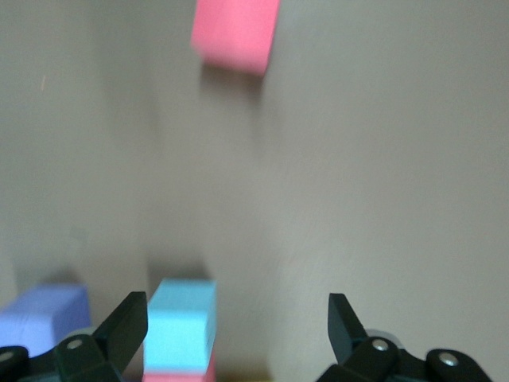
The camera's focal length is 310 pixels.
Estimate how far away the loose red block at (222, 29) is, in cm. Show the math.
Physical span ≈ 6.1 cm
Edge pixels: (193, 24), (272, 38)
Span in the image = √((272 - 193)² + (38 - 24)²) = 80 px
Depth = focal length × physical span / span in the image = 310 × 6.1 / 80 = 23.6 cm
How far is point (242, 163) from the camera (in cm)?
31.3
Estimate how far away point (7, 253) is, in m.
0.33
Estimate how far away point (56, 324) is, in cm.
29.4
